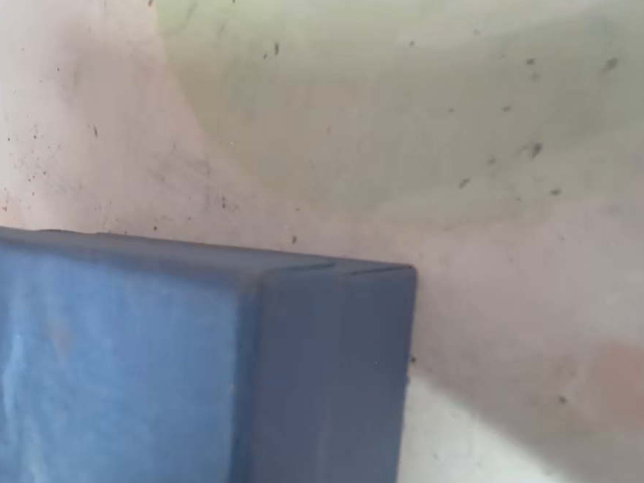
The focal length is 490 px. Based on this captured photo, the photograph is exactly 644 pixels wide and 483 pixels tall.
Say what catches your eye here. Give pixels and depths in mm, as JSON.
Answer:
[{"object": "box", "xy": [124, 385], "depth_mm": 78}]

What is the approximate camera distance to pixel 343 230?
14.0 centimetres

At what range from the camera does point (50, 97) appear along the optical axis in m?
0.20

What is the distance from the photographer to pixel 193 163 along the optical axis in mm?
164

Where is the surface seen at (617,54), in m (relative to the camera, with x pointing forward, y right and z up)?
(0.116, 0.055, 0.033)

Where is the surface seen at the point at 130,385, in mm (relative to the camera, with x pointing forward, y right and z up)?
(77, -33, -23)

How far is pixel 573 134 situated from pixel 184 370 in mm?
93

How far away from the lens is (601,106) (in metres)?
0.12

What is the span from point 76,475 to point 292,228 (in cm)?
8.6

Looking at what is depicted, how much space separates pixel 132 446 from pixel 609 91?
112 millimetres

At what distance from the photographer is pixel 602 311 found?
0.12 meters

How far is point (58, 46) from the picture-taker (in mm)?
198

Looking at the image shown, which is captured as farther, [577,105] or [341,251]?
[341,251]

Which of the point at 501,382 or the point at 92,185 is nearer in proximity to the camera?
the point at 501,382

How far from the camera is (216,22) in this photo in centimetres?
16.0

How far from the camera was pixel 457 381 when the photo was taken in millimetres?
126

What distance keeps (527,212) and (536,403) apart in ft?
0.13

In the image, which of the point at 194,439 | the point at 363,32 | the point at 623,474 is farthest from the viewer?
the point at 363,32
